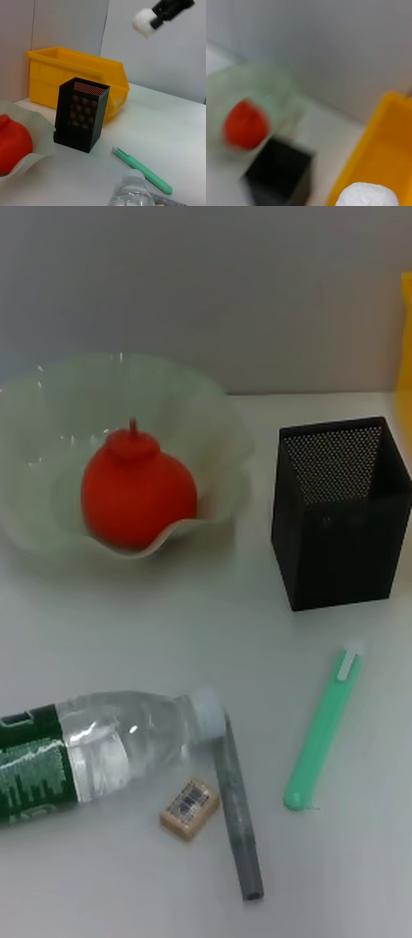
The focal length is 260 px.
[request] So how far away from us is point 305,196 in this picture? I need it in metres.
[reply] 0.423
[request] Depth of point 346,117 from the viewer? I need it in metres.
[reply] 0.529
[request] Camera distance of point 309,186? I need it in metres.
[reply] 0.420
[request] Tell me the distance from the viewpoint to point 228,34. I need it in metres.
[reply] 0.565
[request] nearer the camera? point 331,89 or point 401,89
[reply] point 401,89
